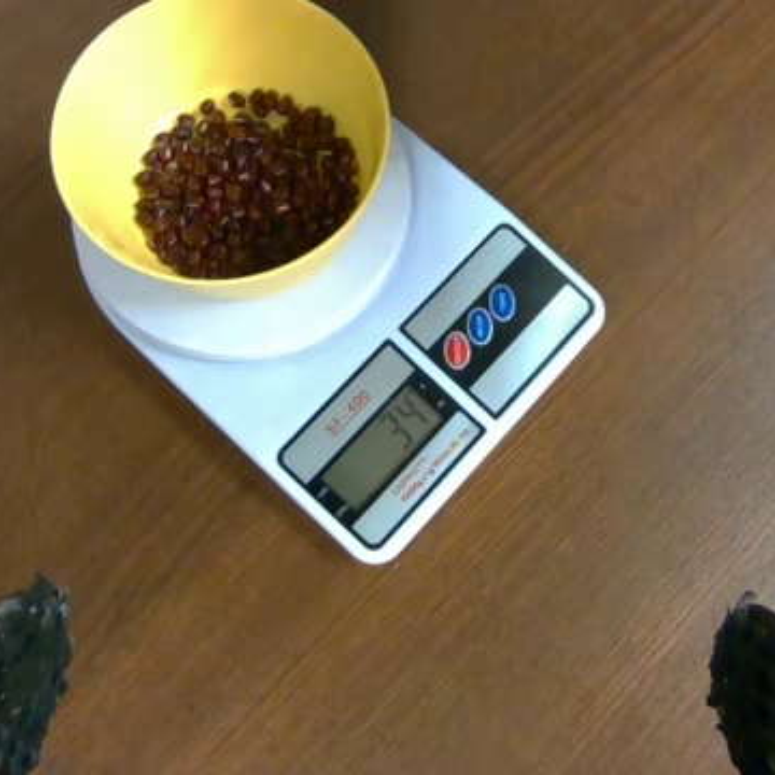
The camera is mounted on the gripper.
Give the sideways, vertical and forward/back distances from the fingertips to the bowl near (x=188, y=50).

left: 8.4 centimeters, up: 7.2 centimeters, forward: 23.5 centimeters

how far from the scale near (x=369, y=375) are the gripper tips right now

19.8 centimeters

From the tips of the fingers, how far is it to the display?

19.3 centimeters

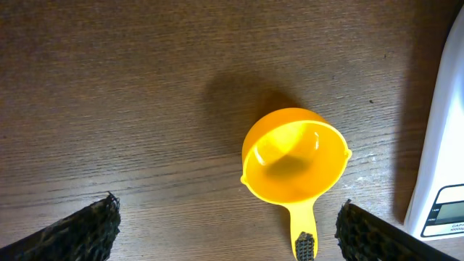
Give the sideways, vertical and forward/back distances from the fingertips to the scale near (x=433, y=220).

right: 15.8 centimeters, down: 7.0 centimeters, forward: 6.2 centimeters

